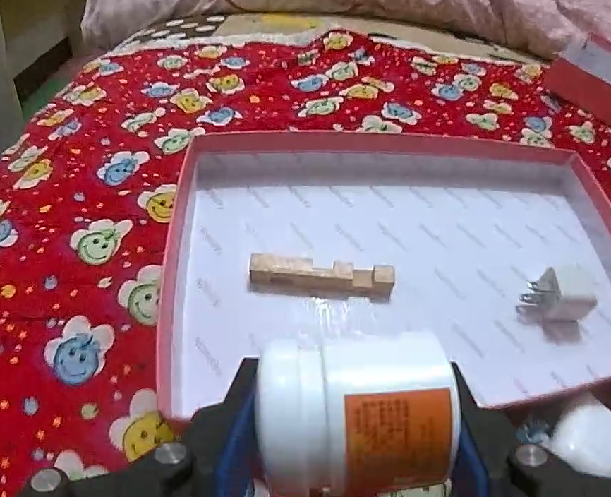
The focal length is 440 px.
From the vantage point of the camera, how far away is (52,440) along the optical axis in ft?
0.55

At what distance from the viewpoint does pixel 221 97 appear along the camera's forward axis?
1.242ft

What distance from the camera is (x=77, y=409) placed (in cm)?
18.0

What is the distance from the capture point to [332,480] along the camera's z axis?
8.2 centimetres

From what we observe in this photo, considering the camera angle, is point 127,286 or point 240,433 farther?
point 127,286

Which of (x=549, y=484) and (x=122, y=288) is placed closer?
(x=549, y=484)

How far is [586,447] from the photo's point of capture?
0.504 feet

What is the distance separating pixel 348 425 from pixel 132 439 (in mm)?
140

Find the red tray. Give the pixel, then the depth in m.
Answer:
(434,225), 0.263 m

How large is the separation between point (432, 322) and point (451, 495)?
9.2 cm

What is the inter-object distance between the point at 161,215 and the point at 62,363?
0.11 metres

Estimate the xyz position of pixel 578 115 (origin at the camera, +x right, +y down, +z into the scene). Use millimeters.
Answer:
(322, -163, 424)

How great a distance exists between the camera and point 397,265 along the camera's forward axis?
24.2 cm

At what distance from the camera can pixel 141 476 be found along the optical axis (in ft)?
0.23

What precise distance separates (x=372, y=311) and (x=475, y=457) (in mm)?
147

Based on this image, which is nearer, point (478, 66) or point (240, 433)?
point (240, 433)

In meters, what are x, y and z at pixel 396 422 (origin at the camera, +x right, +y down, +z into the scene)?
(0.018, 0.036, 0.083)

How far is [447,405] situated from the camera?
84 mm
